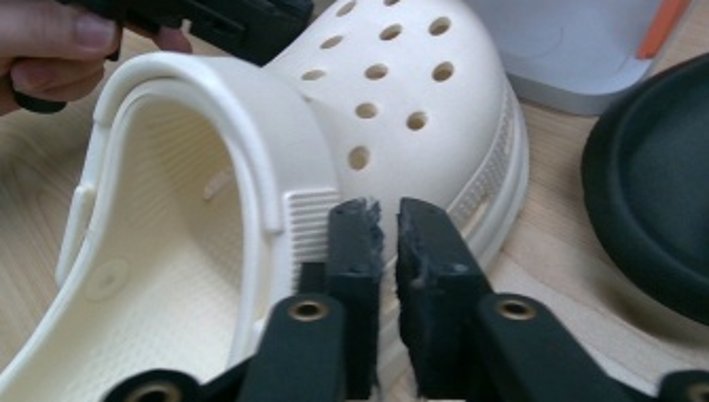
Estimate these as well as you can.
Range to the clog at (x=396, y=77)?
~152 mm.
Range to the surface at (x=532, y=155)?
~200 mm.
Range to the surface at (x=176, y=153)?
~145 mm.
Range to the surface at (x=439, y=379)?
~77 mm.
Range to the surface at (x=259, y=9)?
~177 mm.
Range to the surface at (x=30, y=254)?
~234 mm.
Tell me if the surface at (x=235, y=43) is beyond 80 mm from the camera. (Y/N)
Y.
